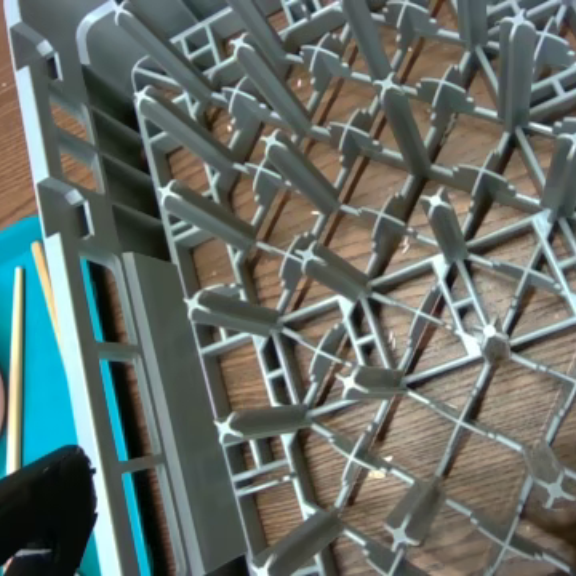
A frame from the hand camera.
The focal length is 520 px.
Quick check: fingertips to the thin wooden chopstick seen at 16,384, along the approach axis, how far? -> About 20.9 centimeters along the axis.
Distance from the jaw tips to the grey dish rack seen at 135,69 along the approach axis? -> Around 29.9 centimeters to go.
What lateral offset do the fingertips have to make up to be aligned with the grey dish rack seen at 135,69? -> 13.7 centimeters to the left, approximately.
The grey dish rack seen at 135,69: does the gripper go up or down in its camera picture to point straight at it? -> Needs to go up.
